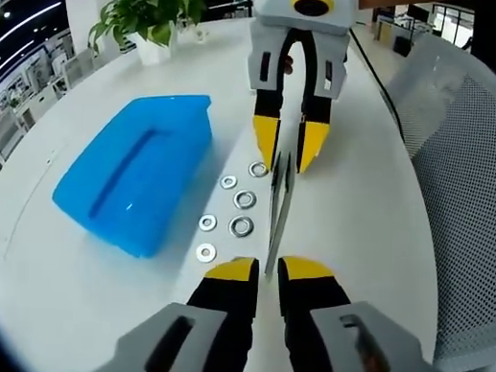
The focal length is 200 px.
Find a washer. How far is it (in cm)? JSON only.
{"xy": [247, 222], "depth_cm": 15.7}
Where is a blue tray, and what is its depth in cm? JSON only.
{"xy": [121, 190], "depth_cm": 17.8}
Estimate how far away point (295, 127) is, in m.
0.245
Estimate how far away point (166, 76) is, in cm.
40.8
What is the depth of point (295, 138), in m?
0.230
